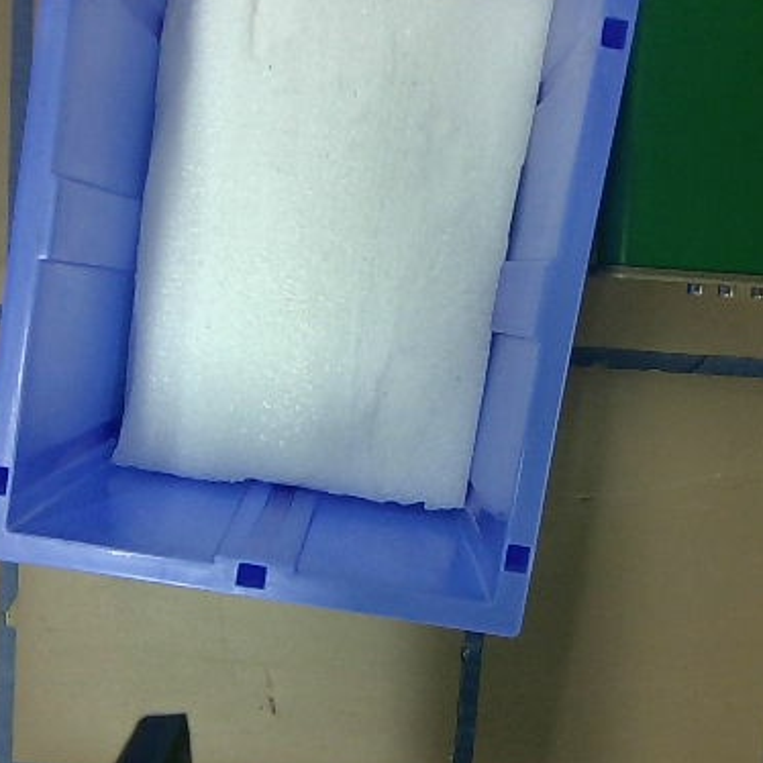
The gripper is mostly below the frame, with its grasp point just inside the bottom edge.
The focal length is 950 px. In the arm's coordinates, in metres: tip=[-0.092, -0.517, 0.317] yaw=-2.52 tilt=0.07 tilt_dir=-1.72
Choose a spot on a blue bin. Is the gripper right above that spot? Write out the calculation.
Blue bin: pixel (56, 504)
Where the gripper would land: (402, 476)
Error right in the image: about -0.139 m
Error up in the image: about 0.003 m
Image right, in the arm's axes = (cos(yaw), sin(yaw)) = (cos(-2.52), sin(-2.52)) = (-0.813, -0.582)
Image up, in the arm's axes = (-sin(yaw), cos(yaw)) = (0.582, -0.813)
Move = error right * image right + error up * image up = -0.139 * (-0.813, -0.582) + 0.003 * (0.582, -0.813) = (0.115, 0.078) m
New position = tip + move = (-0.092, -0.517) + (0.115, 0.078) = (0.023, -0.439) m
Distance to move = sqrt(0.115^2 + 0.078^2) = 0.139 m
Lined up (within 0.02 m)? 0.139 >= 0.02, so no
